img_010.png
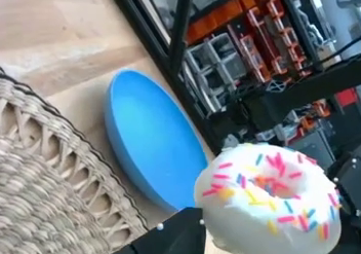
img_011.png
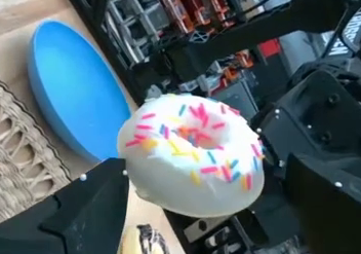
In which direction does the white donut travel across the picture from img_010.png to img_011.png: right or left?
Left
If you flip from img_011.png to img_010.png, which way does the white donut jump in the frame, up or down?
Down
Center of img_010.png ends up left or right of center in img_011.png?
Left
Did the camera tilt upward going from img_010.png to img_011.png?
No
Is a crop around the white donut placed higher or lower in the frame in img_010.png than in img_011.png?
Lower
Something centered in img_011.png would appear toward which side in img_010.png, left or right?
Right
